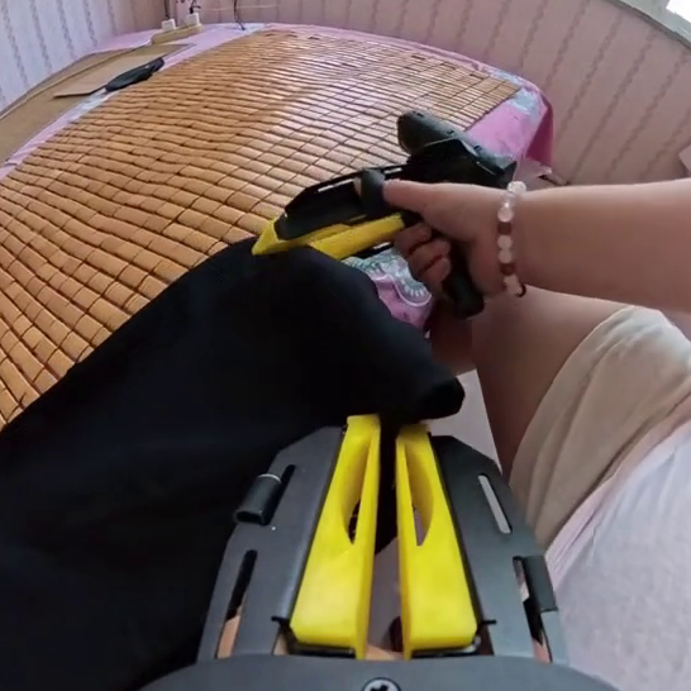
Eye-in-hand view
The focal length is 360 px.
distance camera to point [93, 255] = 0.383 metres
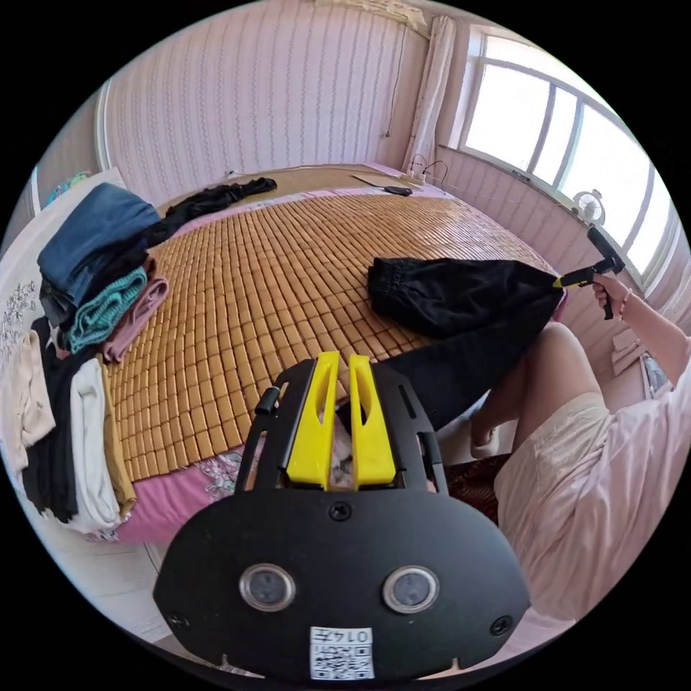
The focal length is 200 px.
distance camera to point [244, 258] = 0.451 metres
